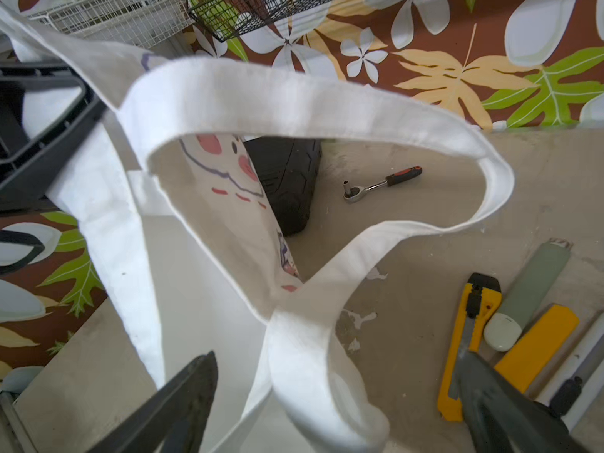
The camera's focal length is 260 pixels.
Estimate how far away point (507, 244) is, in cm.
34.6
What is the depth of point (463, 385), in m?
0.090
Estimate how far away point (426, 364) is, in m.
0.290
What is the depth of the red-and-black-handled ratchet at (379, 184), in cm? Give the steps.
Actual span: about 13.1 cm
Endpoints: (344, 192), (413, 178)
Span in pixels = sqrt((413 - 344)^2 + (192 - 178)^2) = 70 px
Depth = focal length * actual span / span in pixels = 260 * 13.1 / 70 = 48.7 cm
